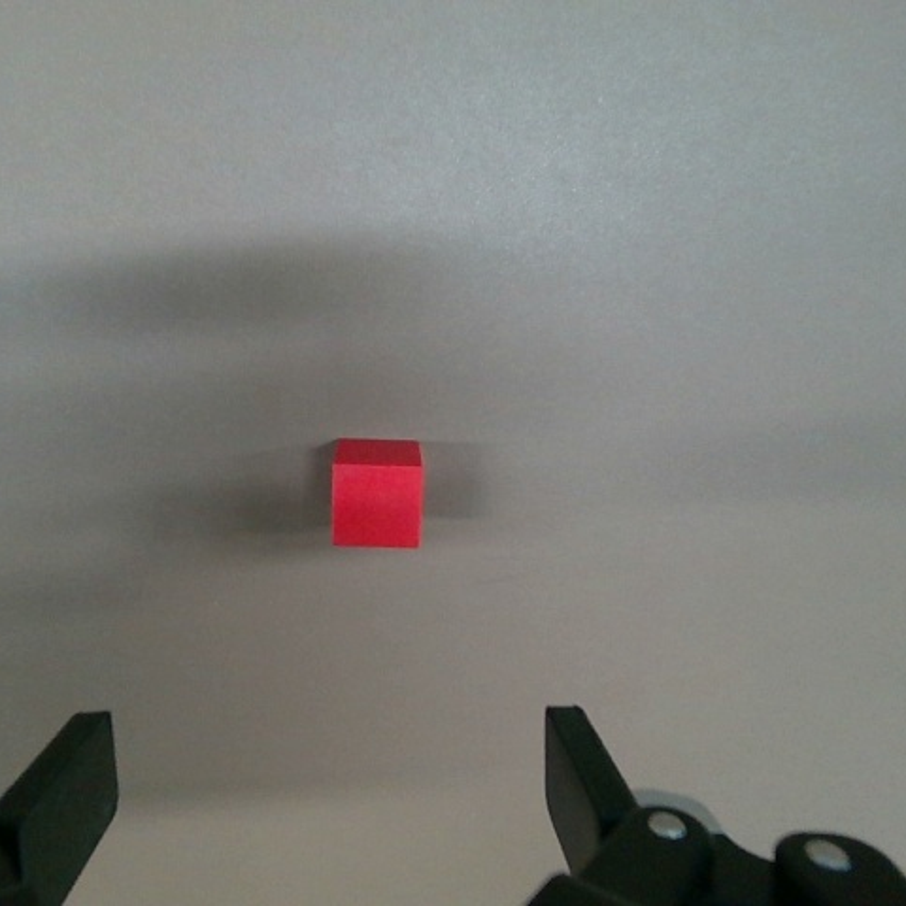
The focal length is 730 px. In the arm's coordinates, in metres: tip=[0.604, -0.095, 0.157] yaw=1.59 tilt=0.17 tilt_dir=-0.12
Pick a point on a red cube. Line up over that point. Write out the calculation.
Red cube: pixel (378, 472)
Going straight down, the gripper lands at: (357, 513)
Gap right in the picture ~ 0.008 m
Gap up in the picture ~ 0.017 m
Picture right, in the arm's axes = (cos(yaw), sin(yaw)) = (cos(1.59), sin(1.59)) = (-0.019, 1.000)
Picture up, in the arm's axes = (-sin(yaw), cos(yaw)) = (-1.000, -0.019)
Move = gap right * picture right + gap up * picture up = 0.008 * (-0.019, 1.000) + 0.017 * (-1.000, -0.019) = (-0.017, 0.008) m
Target = tip + move = (0.604, -0.095) + (-0.017, 0.008) = (0.587, -0.087) m
Length of the move = sqrt((-0.017)**2 + 0.008**2) = 0.019 m
Lined up already (within 0.02 m)? 0.019 < 0.02, so yes
